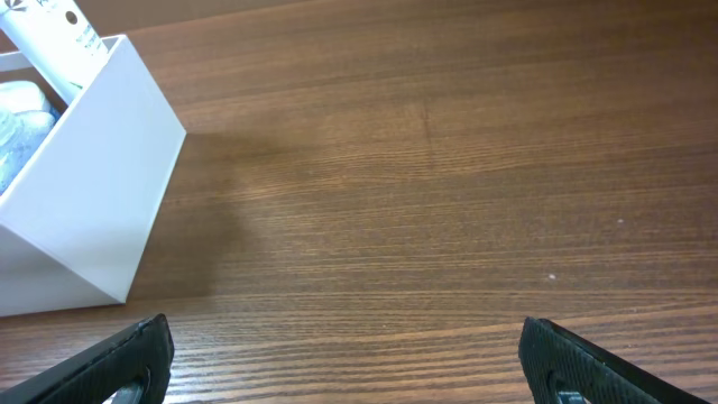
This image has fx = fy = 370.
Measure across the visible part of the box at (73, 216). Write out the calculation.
True size ~ 20.7 cm
Endpoints: (40, 310), (135, 49)
Size in pixels = sqrt((135 - 40)**2 + (310 - 49)**2) = 278 px
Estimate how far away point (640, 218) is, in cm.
24.2
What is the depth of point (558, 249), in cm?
23.6
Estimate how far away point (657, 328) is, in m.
0.198
